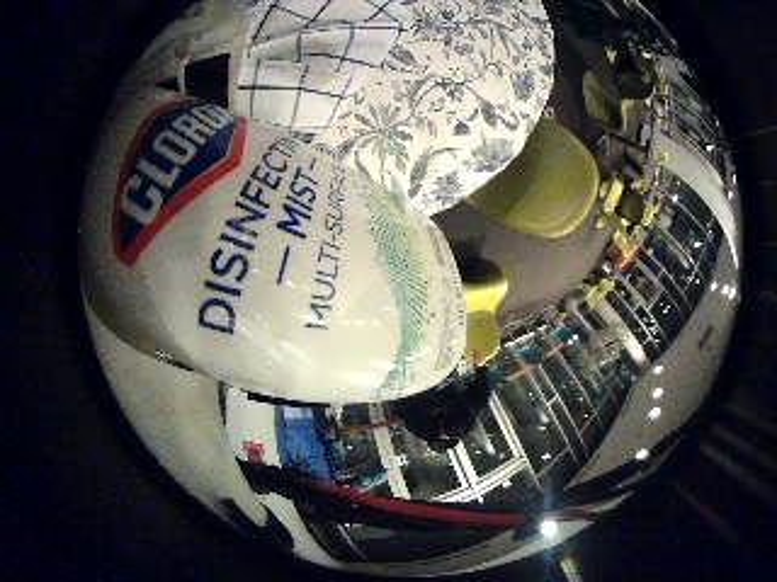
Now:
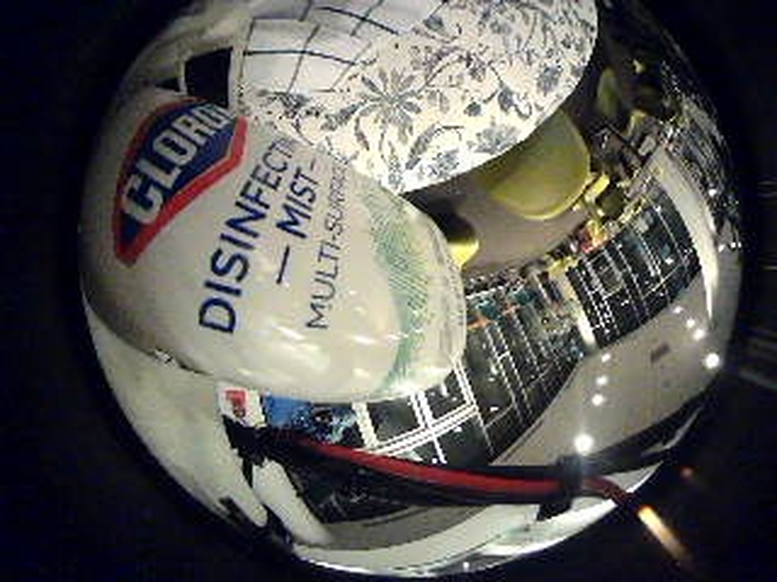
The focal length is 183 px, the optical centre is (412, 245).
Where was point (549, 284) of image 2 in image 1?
[591, 314]
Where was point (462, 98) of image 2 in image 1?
[448, 120]
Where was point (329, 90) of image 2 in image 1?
[325, 127]
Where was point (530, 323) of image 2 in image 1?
[577, 360]
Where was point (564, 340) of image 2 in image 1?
[615, 368]
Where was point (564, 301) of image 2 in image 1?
[609, 328]
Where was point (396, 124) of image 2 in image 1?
[393, 153]
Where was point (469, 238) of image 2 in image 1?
[496, 278]
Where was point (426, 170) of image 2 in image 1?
[430, 197]
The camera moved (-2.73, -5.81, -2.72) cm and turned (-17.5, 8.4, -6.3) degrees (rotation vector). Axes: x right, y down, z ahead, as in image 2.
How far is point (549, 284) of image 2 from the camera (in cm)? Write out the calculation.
Same point in image 1: (591, 314)
Lens distortion: too large to triangulate
Depth: about 413.6 cm
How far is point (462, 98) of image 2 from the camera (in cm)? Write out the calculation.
Same point in image 1: (448, 120)
Lens distortion: too large to triangulate
Depth: about 25.2 cm
